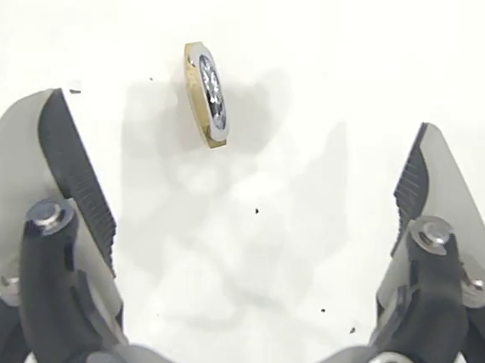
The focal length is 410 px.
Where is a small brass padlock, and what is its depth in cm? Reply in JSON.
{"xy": [207, 92], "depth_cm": 17.0}
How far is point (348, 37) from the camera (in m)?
0.218
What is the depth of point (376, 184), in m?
0.225
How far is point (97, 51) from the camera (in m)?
0.195
